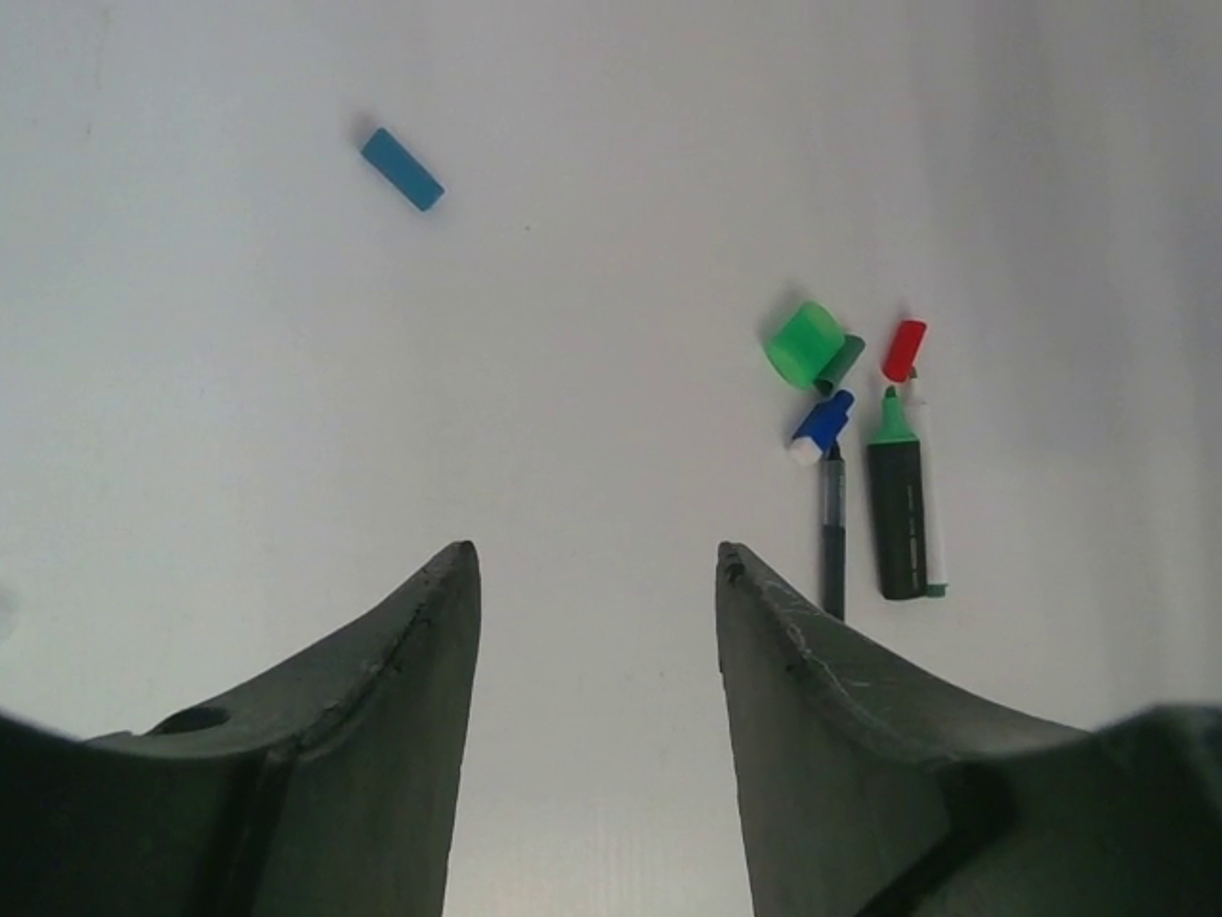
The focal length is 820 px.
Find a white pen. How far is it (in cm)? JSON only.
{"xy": [913, 400], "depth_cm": 39.5}
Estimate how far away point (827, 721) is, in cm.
7.4
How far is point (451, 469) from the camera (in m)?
0.30
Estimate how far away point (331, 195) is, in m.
0.29
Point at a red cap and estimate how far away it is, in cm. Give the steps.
Pixel: (907, 339)
Edges: (892, 381), (917, 319)
Apparent size = sqrt((917 - 892)^2 + (381 - 319)^2) = 67 px
Actual size ≈ 3.3 cm
Depth = focal length * actual size / apparent size = 820 * 3.3 / 67 = 40.4 cm
